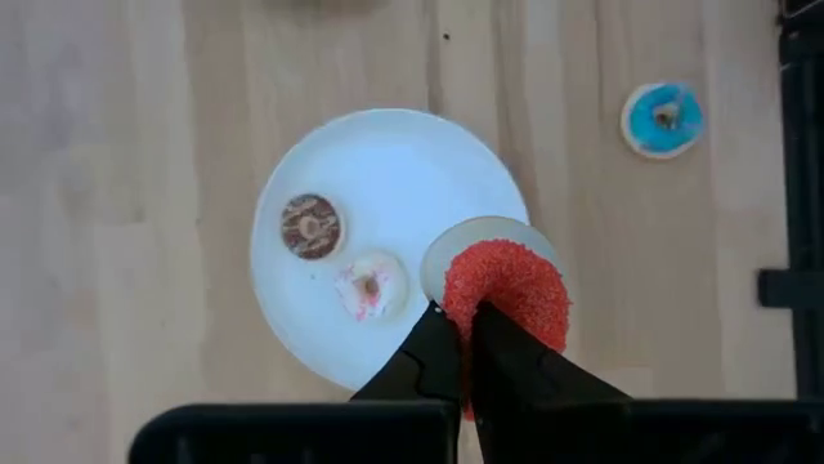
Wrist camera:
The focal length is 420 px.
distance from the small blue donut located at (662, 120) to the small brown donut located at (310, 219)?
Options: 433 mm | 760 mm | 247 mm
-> 247 mm
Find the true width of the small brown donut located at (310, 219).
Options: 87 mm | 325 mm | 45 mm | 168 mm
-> 45 mm
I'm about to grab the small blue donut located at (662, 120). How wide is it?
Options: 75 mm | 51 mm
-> 51 mm
